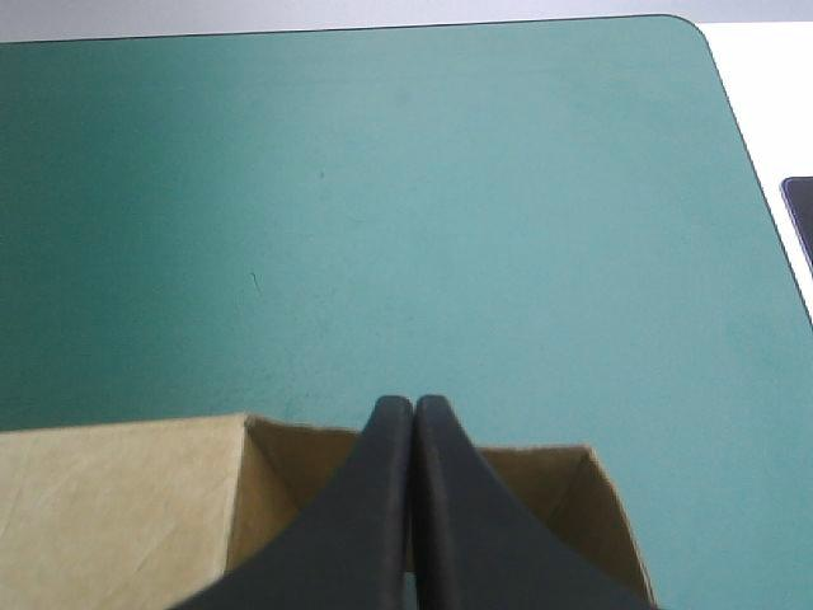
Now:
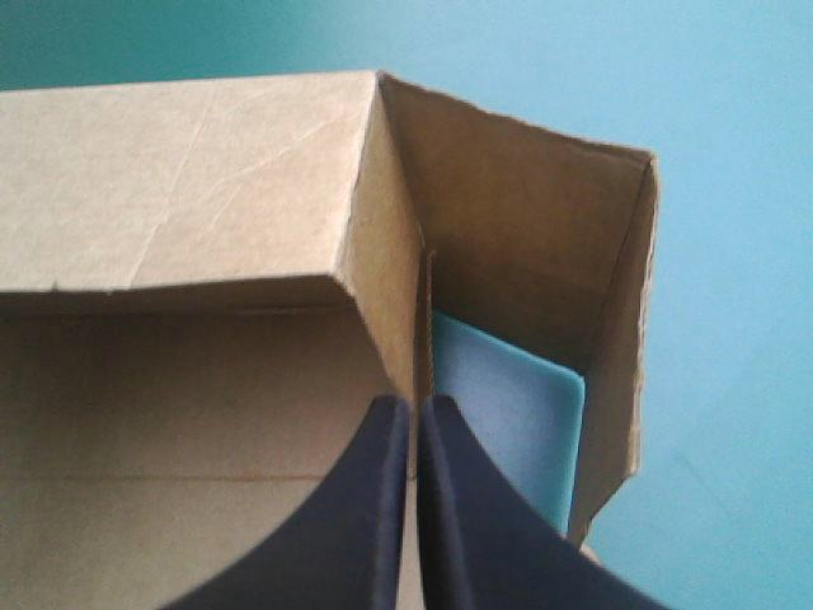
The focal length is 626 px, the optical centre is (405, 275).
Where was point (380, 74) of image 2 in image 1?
[250, 421]
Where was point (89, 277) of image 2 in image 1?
out of view
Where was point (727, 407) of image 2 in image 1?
out of view
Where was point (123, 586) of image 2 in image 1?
out of view
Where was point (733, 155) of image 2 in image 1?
[636, 364]
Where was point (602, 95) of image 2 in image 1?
[503, 294]
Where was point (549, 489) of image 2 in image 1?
out of view
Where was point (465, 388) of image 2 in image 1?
out of view
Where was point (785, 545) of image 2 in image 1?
out of view
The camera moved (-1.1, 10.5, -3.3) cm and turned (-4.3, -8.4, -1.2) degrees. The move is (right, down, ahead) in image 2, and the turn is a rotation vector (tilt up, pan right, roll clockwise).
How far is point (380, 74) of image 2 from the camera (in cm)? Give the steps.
Same point in image 1: (250, 421)
Lens distortion: small
With the camera's turn undone = (250, 421) rotated by (4.3, 8.4, 1.2) degrees = (344, 367)
Shift in y = 367 - 74 = 293 px
Pixels from centre = 367 - 275 = 92 px
Depth = (focal length * move down - pixels from centre * move ahead) / shift = (626 * 10.5 - 92 * (-3.3)) / 293 = (6573 - (-303.6)) / 293 = 6876.6 / 293 = 23.5 cm
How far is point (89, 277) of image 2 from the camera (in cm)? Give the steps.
Same point in image 1: out of view, so can't triangulate
Depth ≈ 18.2 cm
